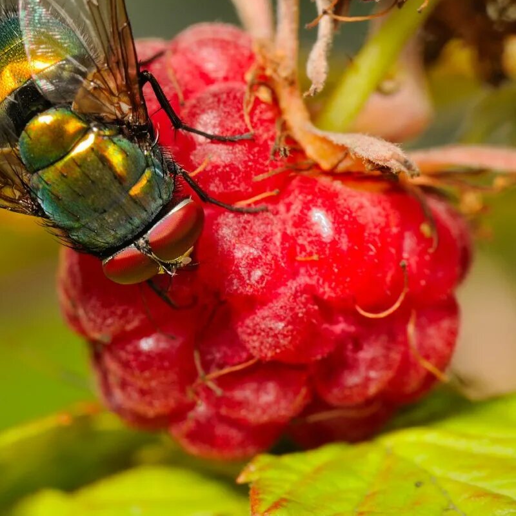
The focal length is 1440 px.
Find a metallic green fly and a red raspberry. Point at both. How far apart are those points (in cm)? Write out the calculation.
Metallic green fly: pixel (37, 106), depth ~ 4.5 cm
Red raspberry: pixel (272, 284), depth ~ 4.4 cm
Difference across the image ~ 0.9 cm
Depth difference = 4.5 - 4.4 = 0.1 cm
Total distance = sqrt(difference across the image**2 + depth difference**2) = sqrt(0.9**2 + 0.1**2) = 0.9 cm
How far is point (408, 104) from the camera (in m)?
0.049
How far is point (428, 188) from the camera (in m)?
0.047
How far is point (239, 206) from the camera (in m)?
0.044
